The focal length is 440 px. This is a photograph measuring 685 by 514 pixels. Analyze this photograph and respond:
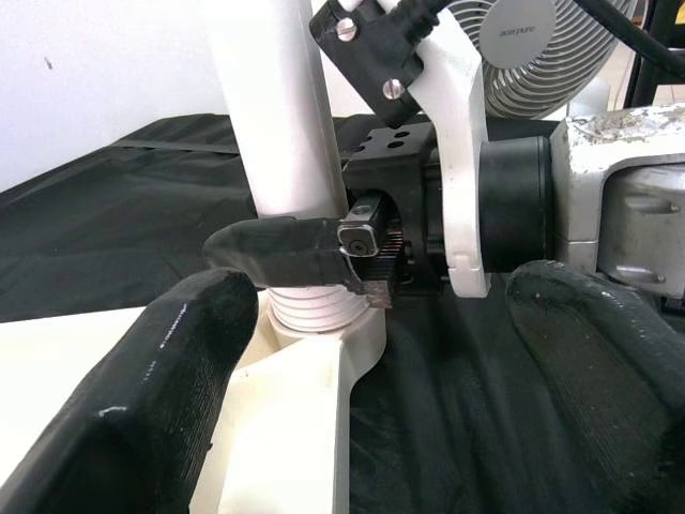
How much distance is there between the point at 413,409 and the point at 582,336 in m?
0.12

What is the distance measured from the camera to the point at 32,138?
0.52m

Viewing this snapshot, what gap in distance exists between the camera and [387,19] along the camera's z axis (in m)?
0.10

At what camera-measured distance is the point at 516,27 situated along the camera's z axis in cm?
45.9

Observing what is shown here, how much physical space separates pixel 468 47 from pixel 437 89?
1.5 centimetres

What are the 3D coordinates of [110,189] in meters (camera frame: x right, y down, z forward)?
(-0.256, -0.072, 0.471)

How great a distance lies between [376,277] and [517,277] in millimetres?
55

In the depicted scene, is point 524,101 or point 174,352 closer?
point 174,352

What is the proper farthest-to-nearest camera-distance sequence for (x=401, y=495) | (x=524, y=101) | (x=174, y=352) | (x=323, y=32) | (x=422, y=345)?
(x=524, y=101) > (x=422, y=345) > (x=401, y=495) > (x=323, y=32) > (x=174, y=352)

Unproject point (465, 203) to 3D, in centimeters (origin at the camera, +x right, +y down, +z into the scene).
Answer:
(3.5, -1.5, 12.7)

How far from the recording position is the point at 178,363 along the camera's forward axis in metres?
0.07

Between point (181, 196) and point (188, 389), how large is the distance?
1.291 feet

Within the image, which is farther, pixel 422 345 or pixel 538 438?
pixel 422 345

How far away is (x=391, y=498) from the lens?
158mm

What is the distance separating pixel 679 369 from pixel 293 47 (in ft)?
0.47

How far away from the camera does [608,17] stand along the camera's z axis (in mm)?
126

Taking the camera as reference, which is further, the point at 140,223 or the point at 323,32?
the point at 140,223

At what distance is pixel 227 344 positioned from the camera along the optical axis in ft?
0.28

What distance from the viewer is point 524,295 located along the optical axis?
0.310ft

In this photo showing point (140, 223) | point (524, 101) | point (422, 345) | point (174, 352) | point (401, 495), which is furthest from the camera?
point (524, 101)

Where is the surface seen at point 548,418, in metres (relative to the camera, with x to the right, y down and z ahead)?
(0.082, 0.066, 0.172)

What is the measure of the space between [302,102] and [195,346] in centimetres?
11.5

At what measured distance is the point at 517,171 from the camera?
0.13 m
